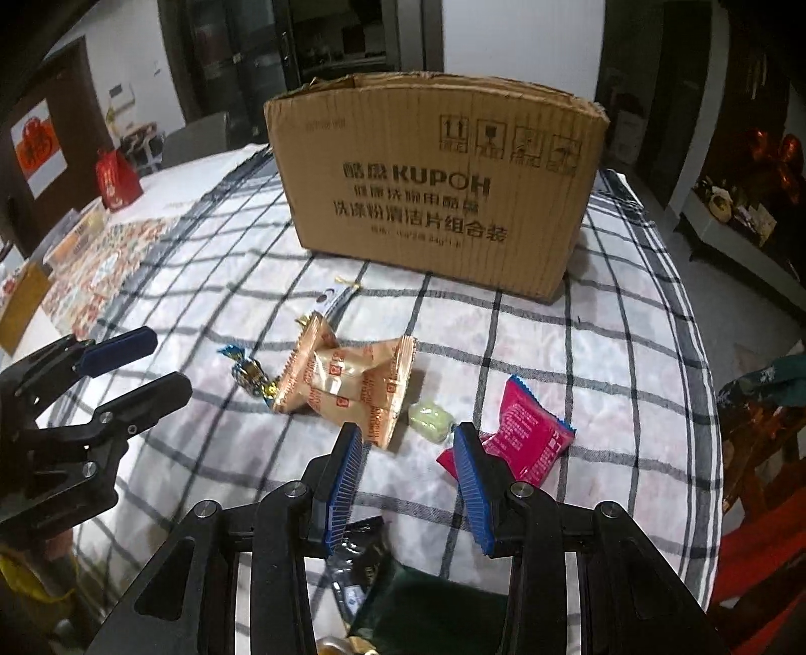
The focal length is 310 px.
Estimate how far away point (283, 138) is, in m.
0.180
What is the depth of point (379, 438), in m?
0.172
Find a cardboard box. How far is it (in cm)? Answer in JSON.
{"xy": [439, 187], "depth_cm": 18.2}
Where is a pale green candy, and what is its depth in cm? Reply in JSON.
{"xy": [428, 418], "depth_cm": 17.8}
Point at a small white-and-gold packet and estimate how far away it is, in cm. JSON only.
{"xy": [333, 298], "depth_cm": 23.5}
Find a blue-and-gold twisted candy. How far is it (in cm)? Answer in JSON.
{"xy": [250, 376], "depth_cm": 19.2}
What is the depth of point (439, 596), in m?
0.115
